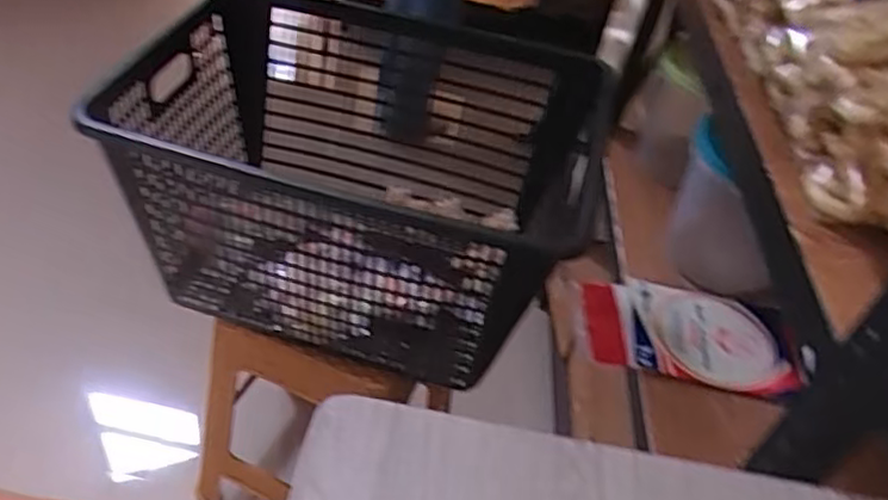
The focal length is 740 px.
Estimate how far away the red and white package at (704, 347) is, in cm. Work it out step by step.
Endpoints: (581, 322), (799, 371)
Actual span ≈ 31.1 cm
Apparent span = √((799 − 581)² + (371 − 322)²) = 223 px
Distance from the camera = focal length × actual span ÷ apparent span = 740 × 31.1 ÷ 223 = 103.2 cm
